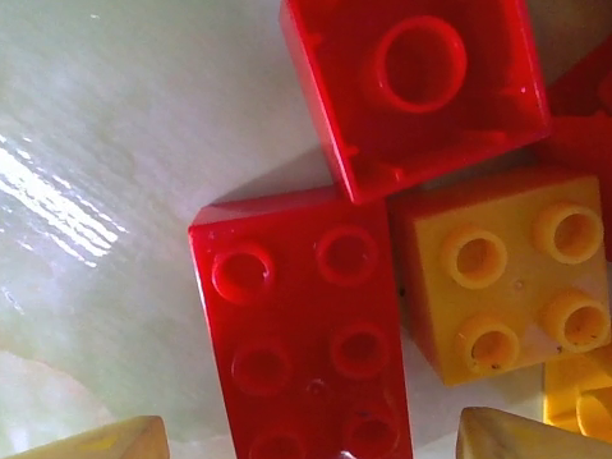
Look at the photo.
(1) If you numbered the long red brick at pixel 307,362 and the yellow square brick at pixel 505,272 from left to right, which would get number 1: the long red brick at pixel 307,362 or the yellow square brick at pixel 505,272?
Solution: The long red brick
(2) As a shutter curtain closes across the frame starting from the right, which is hidden last, the upturned red brick at pixel 415,62 or the long red brick at pixel 307,362?
Solution: The long red brick
(3) In image coordinates where y increases downward, which object has the bigger y value: the yellow square brick at pixel 505,272 or the upturned red brick at pixel 415,62?
Solution: The yellow square brick
